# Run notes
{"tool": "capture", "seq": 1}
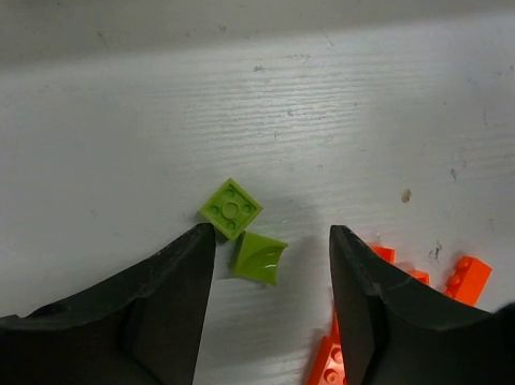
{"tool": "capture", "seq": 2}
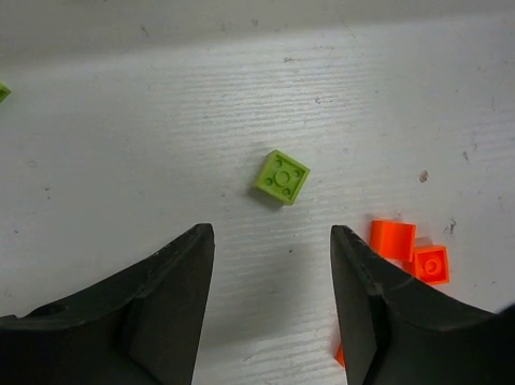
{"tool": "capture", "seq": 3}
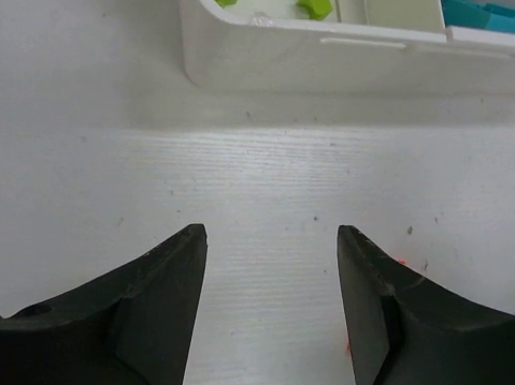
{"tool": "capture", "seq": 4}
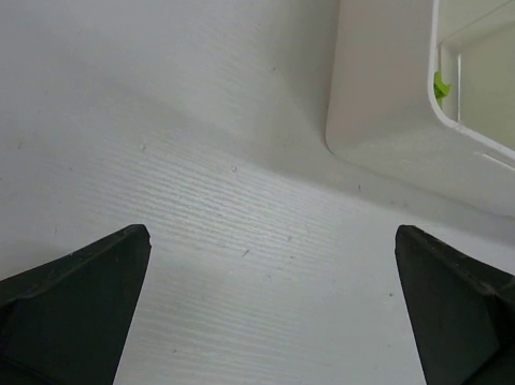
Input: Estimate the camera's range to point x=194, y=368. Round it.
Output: 8 inches
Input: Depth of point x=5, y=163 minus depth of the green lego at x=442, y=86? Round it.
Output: -5 inches
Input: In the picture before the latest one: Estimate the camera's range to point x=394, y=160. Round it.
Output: 11 inches
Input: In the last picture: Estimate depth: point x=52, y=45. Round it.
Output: 8 inches
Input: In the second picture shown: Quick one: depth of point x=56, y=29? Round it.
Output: 6 inches
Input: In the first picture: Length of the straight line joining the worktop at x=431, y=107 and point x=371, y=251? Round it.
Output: 4 inches
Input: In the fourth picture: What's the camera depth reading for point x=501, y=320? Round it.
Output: 3 inches
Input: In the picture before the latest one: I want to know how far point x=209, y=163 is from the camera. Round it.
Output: 9 inches
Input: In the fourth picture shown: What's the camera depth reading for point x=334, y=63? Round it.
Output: 11 inches
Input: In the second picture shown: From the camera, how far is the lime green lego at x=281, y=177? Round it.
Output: 6 inches
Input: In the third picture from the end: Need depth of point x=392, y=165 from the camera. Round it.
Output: 7 inches
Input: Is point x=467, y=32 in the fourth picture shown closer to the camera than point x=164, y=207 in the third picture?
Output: nope
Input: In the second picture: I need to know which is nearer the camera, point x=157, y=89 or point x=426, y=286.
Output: point x=426, y=286
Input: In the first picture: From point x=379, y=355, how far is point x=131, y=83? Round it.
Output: 5 inches
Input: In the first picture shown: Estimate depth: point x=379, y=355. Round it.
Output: 3 inches
